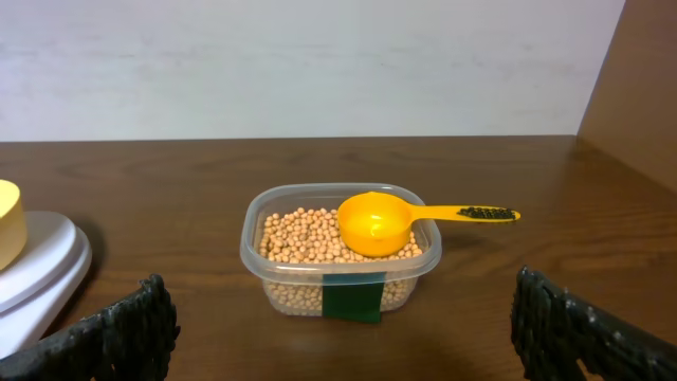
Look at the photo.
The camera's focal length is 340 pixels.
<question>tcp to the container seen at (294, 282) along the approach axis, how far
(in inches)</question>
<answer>4.7 inches</answer>
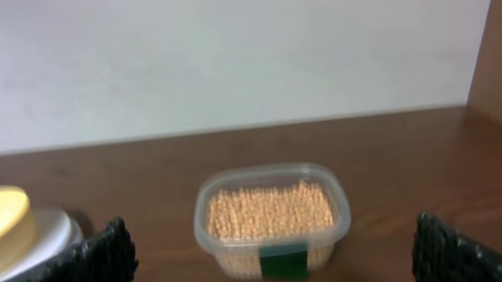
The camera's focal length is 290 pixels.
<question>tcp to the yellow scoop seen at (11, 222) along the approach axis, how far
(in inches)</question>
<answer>6.2 inches</answer>
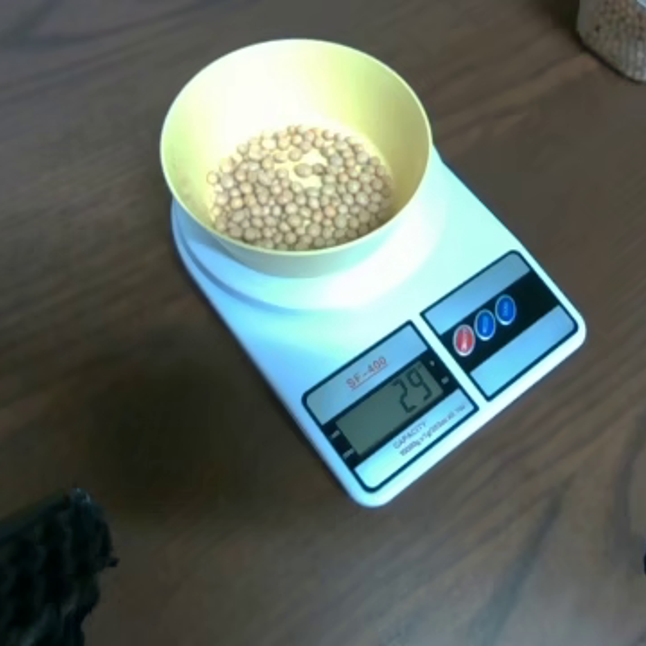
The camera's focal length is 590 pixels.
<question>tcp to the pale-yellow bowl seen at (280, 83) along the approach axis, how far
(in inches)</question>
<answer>9.5 inches</answer>
